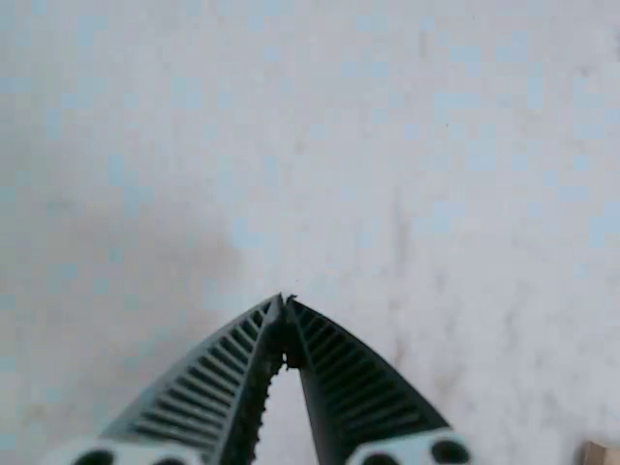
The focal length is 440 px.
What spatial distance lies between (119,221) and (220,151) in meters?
0.040

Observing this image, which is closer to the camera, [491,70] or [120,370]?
[120,370]

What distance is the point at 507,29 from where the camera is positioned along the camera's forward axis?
0.179 meters

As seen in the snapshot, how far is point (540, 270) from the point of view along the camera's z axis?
0.171m

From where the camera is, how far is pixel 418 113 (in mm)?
167

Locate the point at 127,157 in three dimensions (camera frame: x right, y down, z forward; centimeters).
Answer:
(-6.0, -2.5, 14.3)

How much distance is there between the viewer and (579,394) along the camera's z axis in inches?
6.65

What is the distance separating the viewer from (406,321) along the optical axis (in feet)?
0.516

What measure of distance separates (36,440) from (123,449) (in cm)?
7.9

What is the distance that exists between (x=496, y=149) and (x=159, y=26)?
5.19 inches

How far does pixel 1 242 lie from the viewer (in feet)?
0.436

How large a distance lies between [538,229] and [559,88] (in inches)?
2.37

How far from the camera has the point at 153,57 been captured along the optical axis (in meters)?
0.148

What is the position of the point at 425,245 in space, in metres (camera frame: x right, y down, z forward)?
(0.043, 0.004, 0.162)

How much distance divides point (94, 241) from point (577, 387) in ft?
0.600

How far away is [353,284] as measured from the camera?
154 millimetres

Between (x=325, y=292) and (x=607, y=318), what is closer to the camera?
(x=325, y=292)

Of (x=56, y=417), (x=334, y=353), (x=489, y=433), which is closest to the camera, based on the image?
(x=334, y=353)

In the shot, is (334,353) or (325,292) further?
(325,292)

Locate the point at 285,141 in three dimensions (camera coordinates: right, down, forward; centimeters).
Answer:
(-0.9, -3.3, 15.5)

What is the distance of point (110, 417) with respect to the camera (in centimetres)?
13.4

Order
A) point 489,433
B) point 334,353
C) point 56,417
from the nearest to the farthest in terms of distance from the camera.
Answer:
point 334,353
point 56,417
point 489,433

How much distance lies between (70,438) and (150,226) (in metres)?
0.068
